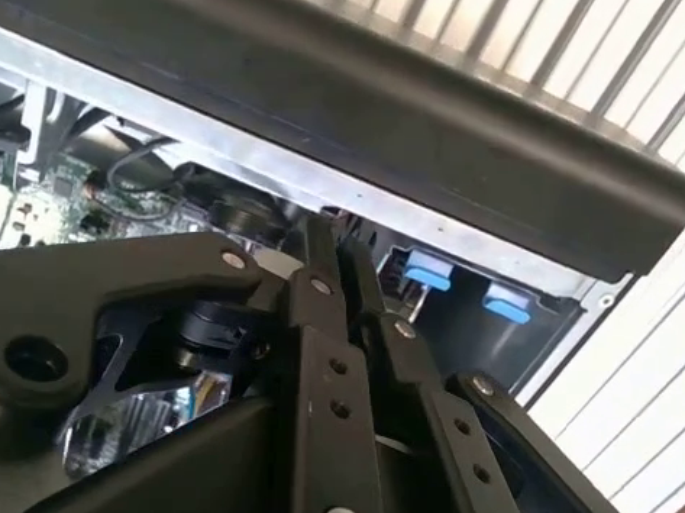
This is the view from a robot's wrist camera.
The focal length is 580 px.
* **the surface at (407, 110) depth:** 16.8 centimetres
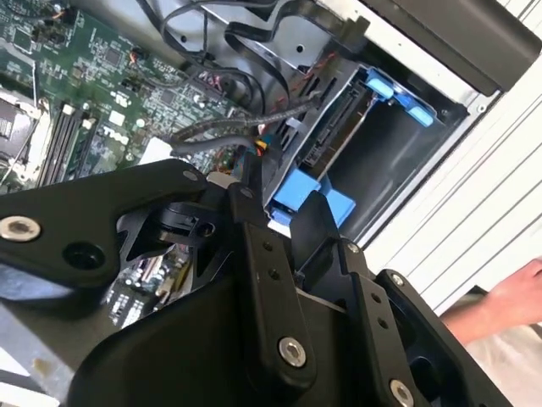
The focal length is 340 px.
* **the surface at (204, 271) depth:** 10.7 centimetres
